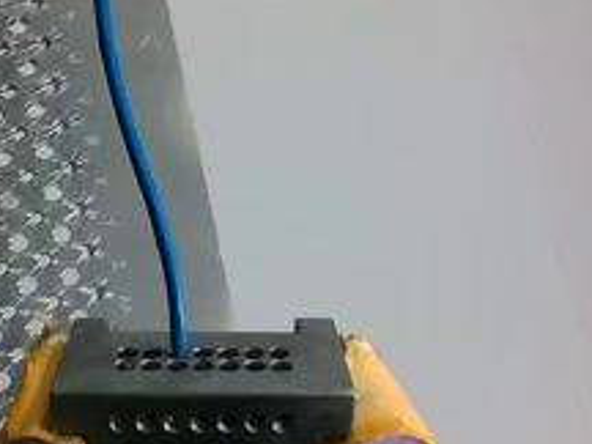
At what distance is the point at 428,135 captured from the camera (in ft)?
1.539

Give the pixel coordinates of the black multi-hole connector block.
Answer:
[204, 385]

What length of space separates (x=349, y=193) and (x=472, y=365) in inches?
4.55

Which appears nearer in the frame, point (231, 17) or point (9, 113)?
point (9, 113)

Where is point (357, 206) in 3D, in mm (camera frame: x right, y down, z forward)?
(32, -8, 448)

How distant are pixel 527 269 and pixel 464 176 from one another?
6.3 cm

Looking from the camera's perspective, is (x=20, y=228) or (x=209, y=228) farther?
(x=209, y=228)

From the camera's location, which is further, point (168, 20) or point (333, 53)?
point (333, 53)

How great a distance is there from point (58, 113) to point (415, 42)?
0.207 meters

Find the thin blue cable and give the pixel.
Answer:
[179,316]

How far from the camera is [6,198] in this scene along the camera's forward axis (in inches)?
14.41

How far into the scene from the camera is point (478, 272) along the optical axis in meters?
0.469

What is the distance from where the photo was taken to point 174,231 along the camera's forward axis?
1.271 ft

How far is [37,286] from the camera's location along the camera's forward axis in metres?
0.364

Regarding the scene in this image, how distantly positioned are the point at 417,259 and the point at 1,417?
0.232 m

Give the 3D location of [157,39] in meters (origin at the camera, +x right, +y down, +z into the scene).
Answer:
(-0.067, -0.088, 0.397)

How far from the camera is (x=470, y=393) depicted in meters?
0.458

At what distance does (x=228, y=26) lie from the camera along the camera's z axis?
43.6cm

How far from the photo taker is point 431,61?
477mm
